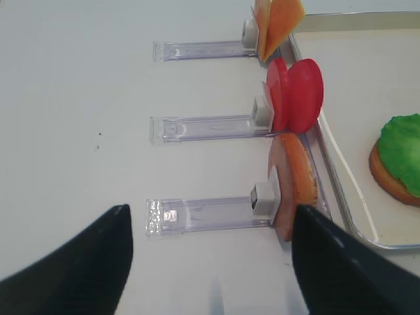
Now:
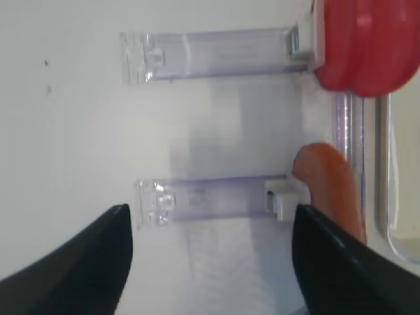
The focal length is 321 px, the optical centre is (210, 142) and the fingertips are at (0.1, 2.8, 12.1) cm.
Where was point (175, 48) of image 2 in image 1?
[183, 125]
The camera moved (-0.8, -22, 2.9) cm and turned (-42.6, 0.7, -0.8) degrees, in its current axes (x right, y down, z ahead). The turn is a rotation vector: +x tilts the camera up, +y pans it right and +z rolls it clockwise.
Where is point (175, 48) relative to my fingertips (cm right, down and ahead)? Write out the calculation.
Match in image 1: (183, 125)
Lens distortion: small
Corrected for the turn = (183, 125) rotated by (42.6, -0.7, 0.8) degrees = (169, -187)
Disparity in y = -187 - 48 = -235 px
Pixels from centre = -187 - 142 = -329 px
Depth = (focal length * move down - pixels from centre * move ahead) / disparity = (321 * (-22) - (-329) * 2.9) / (-235) = (-7062 - (-954.1)) / (-235) = -6107.9 / (-235) = 26.0 cm
Right of the camera = (x - centre x) * depth / focal length = (175 - 210) * 26.0 / 321 = -2.8 cm
Down from the camera = (y - centre y) * depth / focal length = (48 - 142) * 26.0 / 321 = -7.6 cm
Offset = (right, down, depth) - fingertips = (-2.8, -7.6, 26.0) - (0.1, 2.8, 12.1) = (-2.9, -10.4, 13.9) cm
If I closed now, would that point be between the fingertips? no
